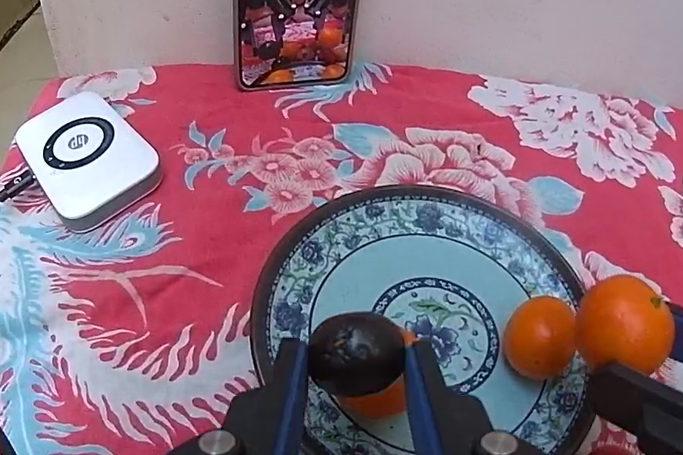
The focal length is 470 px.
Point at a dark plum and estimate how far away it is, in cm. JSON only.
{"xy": [358, 351], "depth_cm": 11.6}
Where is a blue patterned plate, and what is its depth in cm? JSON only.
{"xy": [356, 230], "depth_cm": 21.7}
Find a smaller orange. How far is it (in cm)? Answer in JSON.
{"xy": [541, 338], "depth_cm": 16.6}
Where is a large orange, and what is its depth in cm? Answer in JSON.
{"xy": [625, 323], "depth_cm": 11.6}
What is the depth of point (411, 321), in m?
0.194
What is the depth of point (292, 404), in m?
0.093
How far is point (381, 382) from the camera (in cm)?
11.9
